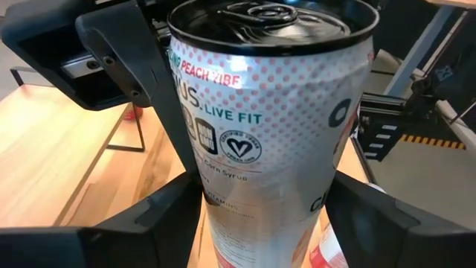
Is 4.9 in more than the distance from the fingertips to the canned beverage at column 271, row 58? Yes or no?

Yes.

